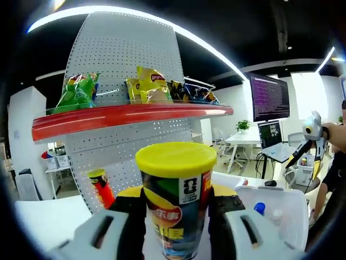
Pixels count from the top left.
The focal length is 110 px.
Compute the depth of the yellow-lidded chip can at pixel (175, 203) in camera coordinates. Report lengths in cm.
The depth is 6.6 cm.
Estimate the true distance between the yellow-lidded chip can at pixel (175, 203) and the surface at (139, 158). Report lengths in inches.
About 1.6 in, straight-line.
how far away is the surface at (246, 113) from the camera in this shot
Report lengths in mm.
The surface at (246, 113) sits about 3888 mm away.
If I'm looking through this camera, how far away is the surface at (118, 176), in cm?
It's 42.4 cm away.
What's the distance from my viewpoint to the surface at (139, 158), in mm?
Close to 78 mm.
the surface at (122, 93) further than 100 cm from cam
No.
